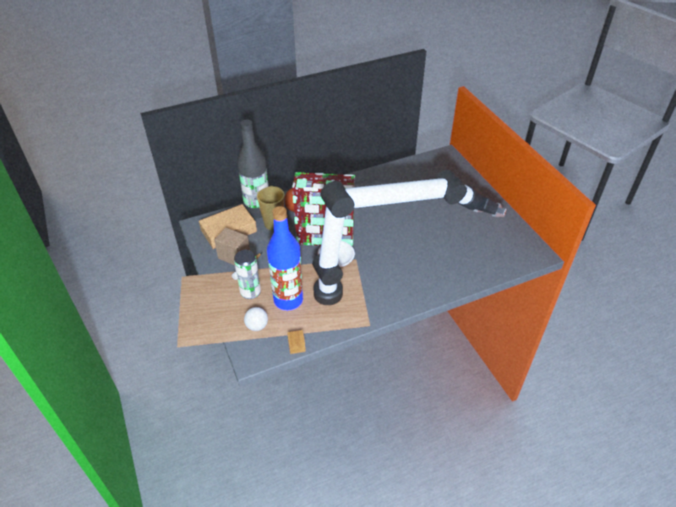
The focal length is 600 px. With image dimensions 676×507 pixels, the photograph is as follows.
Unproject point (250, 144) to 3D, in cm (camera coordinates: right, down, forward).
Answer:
(-23.1, -28.9, 158.9)

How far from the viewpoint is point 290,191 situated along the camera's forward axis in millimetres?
1726

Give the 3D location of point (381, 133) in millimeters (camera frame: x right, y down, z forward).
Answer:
(157, -431, 2168)

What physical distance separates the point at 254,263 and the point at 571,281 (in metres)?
1.593

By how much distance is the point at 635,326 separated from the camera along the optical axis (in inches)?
92.89

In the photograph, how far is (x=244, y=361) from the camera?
4.621 ft

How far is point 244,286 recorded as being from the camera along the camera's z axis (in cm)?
149.6

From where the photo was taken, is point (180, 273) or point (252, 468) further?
point (180, 273)

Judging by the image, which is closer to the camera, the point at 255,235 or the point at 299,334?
the point at 299,334

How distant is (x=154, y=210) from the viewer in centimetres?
284.4

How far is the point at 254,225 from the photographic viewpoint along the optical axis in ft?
5.544

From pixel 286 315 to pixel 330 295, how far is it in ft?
0.396

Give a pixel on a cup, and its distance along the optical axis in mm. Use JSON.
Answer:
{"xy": [267, 198], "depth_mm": 1700}

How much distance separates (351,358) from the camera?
7.424 ft

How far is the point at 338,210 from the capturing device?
130.6 cm

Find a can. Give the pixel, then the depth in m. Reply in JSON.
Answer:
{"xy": [248, 274], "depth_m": 1.464}

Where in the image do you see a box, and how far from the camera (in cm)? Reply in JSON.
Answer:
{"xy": [230, 244], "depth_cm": 157.0}

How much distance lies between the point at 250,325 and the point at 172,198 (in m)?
0.735

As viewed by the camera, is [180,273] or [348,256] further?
[180,273]

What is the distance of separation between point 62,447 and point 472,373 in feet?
4.754
